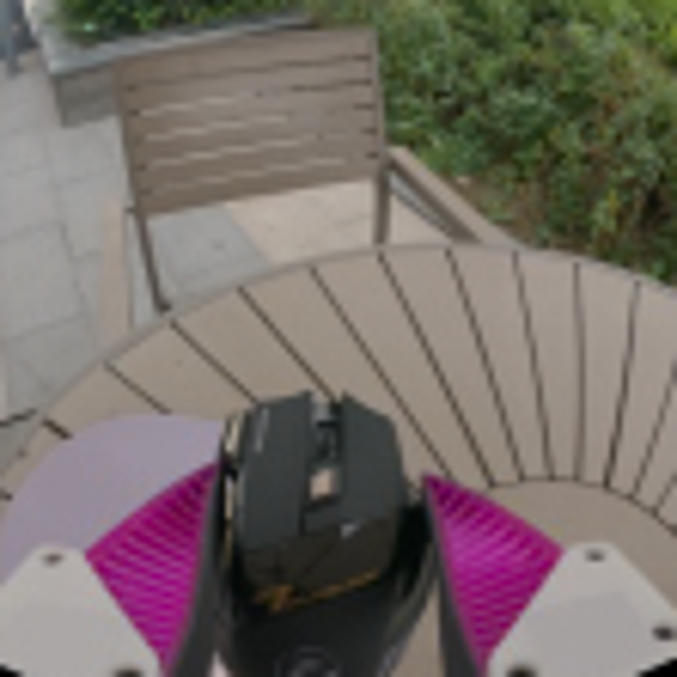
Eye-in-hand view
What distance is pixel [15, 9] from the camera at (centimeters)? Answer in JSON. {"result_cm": 324.6}
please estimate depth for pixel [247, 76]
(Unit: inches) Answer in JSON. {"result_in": 33.2}
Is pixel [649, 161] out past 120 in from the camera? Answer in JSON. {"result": false}
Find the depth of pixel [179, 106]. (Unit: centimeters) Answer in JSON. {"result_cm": 82.9}
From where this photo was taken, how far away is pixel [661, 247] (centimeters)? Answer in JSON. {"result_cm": 155.3}
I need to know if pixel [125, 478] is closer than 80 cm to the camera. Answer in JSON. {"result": true}
